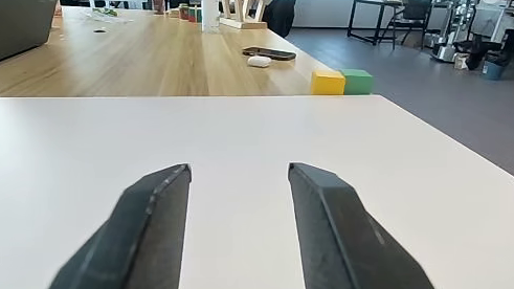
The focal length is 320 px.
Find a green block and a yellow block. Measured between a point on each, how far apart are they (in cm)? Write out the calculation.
Green block: at (358, 81), depth ≈ 52.4 cm
Yellow block: at (328, 83), depth ≈ 51.6 cm
Difference in the image plane ≈ 5.2 cm
Depth difference = 52.4 - 51.6 = 0.8 cm
Straight-line distance = sqrt(difference in the image plane^2 + depth difference^2) = sqrt(5.2^2 + 0.8^2) = 5.3 cm
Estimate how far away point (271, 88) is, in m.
0.595
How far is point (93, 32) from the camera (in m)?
1.027
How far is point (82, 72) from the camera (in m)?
0.606
